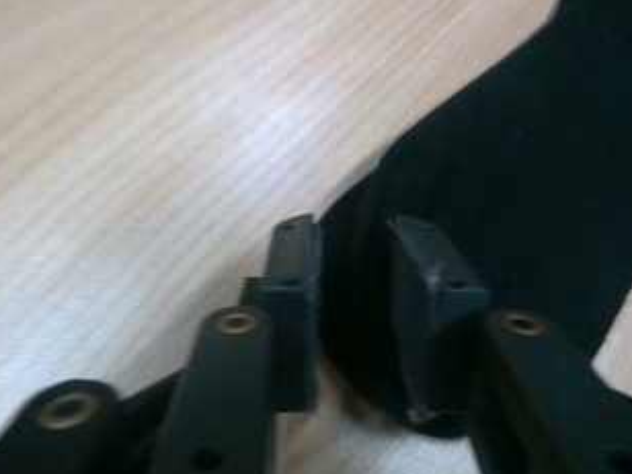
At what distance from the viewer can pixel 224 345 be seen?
0.066 m

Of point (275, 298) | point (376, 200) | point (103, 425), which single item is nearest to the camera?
point (103, 425)

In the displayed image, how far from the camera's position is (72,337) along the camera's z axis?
0.365 feet

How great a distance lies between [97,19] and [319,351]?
0.137 meters

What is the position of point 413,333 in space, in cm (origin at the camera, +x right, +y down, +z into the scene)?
(1.8, 1.8, 8.4)

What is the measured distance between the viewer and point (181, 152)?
0.137 meters

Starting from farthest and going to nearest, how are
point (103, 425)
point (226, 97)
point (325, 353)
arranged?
point (226, 97) → point (325, 353) → point (103, 425)

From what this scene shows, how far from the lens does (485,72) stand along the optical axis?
0.171 meters

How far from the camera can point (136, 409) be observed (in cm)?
6.4

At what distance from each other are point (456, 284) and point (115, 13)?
0.492 feet

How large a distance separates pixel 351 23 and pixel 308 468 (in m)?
0.152

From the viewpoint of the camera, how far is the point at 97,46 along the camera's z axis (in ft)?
0.486

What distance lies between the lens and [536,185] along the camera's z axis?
141 mm

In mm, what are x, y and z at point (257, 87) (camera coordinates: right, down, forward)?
(-20, -51, 151)

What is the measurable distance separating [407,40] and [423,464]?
0.146 m

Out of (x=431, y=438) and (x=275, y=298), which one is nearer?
(x=275, y=298)

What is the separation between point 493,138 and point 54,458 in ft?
0.472

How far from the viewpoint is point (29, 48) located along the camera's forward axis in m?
0.144

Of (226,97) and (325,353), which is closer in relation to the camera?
(325,353)

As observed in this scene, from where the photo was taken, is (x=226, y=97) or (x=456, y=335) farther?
(x=226, y=97)

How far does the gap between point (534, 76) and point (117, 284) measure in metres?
0.161

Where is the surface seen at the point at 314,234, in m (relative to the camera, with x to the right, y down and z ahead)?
(0.000, 0.000, 0.096)

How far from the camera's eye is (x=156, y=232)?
0.125m
